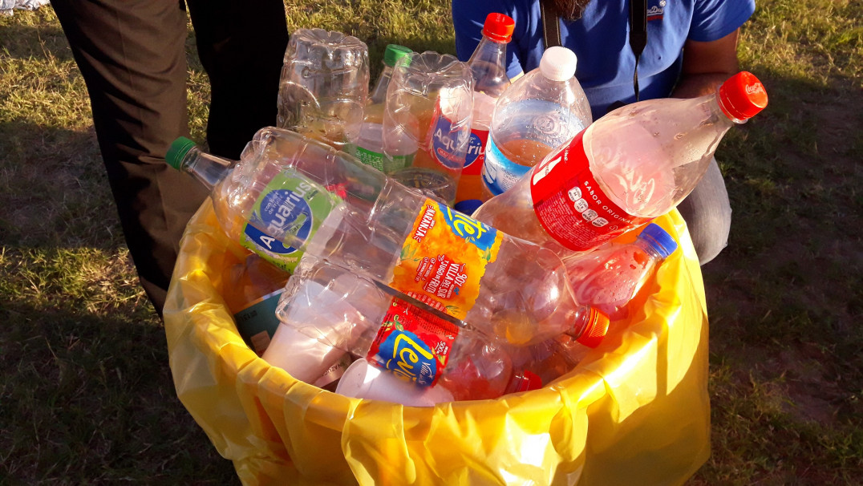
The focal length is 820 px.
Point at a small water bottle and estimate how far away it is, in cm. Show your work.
Position in the image: (484, 104)
Edge pixels: (465, 213), (498, 14)
Apparent size = √((498 − 465)² + (213 − 14)²) = 202 px
Physical size ≈ 22.2 cm
Distance from the camera = focal length × physical size / apparent size = 820 × 22.2 / 202 = 90.1 cm
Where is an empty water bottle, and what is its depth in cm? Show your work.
Position in the image: (324, 86)
Edge pixels: (322, 30), (326, 142)
Apparent size = √((326 − 322)² + (142 − 30)²) = 112 px
Physical size ≈ 13.5 cm
Distance from the camera = focal length × physical size / apparent size = 820 × 13.5 / 112 = 98.8 cm
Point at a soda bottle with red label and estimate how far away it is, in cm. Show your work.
Position in the image: (622, 168)
Edge pixels: (508, 232), (764, 92)
Apparent size = √((764 − 508)² + (232 − 92)²) = 292 px
Physical size ≈ 26.3 cm
Distance from the camera = focal length × physical size / apparent size = 820 × 26.3 / 292 = 73.9 cm
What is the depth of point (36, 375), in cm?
120.4
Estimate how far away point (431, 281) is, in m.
0.700
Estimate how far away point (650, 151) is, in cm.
74.8
